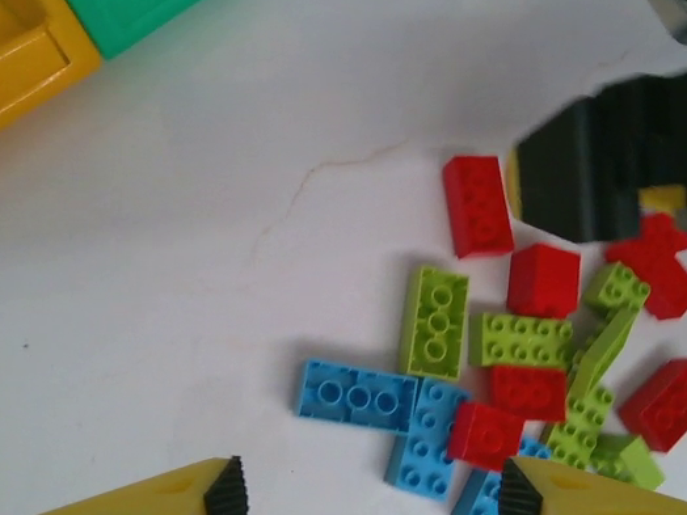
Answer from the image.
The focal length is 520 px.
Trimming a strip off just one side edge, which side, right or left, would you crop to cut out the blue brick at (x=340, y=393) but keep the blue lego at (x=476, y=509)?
left
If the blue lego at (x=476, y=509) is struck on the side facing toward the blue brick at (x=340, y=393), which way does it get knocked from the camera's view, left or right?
right
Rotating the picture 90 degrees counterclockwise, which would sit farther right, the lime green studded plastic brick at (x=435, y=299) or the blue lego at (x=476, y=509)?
the blue lego
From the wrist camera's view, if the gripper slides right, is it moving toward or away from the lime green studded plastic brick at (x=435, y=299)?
toward
